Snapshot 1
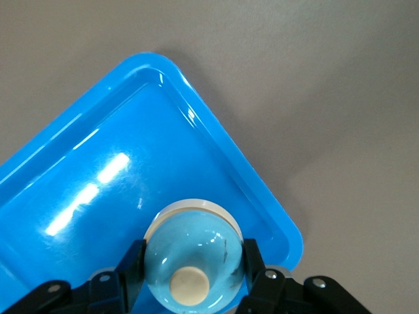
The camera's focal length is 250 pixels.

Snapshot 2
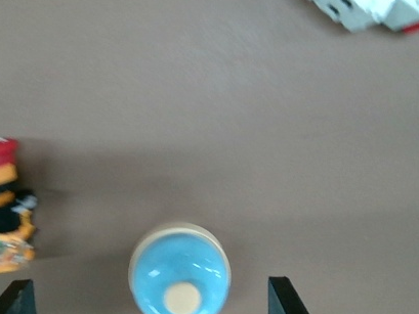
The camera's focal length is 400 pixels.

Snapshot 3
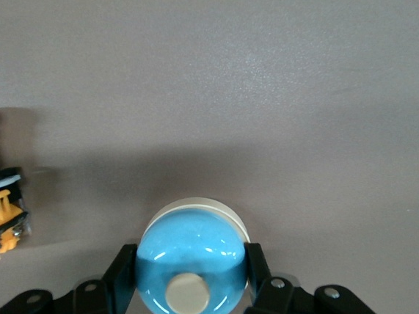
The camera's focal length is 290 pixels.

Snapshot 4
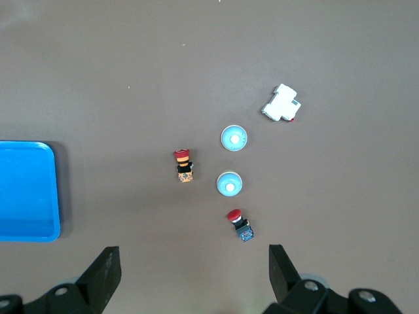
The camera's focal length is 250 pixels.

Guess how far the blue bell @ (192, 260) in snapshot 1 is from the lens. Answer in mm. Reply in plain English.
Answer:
Seen from the camera, the blue bell @ (192, 260) in snapshot 1 lies at a depth of 125 mm.
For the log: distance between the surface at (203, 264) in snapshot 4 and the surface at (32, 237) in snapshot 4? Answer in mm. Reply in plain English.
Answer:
The surface at (203, 264) in snapshot 4 and the surface at (32, 237) in snapshot 4 are 454 mm apart.
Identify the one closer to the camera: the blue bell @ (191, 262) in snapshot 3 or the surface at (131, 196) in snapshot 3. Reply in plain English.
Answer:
Looking at the blue bell @ (191, 262) in snapshot 3 and the surface at (131, 196) in snapshot 3, what sits nearer the lens is the blue bell @ (191, 262) in snapshot 3.
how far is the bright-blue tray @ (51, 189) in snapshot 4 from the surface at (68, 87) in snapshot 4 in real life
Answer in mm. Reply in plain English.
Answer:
The surface at (68, 87) in snapshot 4 and the bright-blue tray @ (51, 189) in snapshot 4 are 260 mm apart.
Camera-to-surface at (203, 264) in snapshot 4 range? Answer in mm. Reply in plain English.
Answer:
Along the camera's viewing axis, the surface at (203, 264) in snapshot 4 is 688 mm out.
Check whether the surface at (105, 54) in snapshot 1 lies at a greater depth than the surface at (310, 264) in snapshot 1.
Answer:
nope
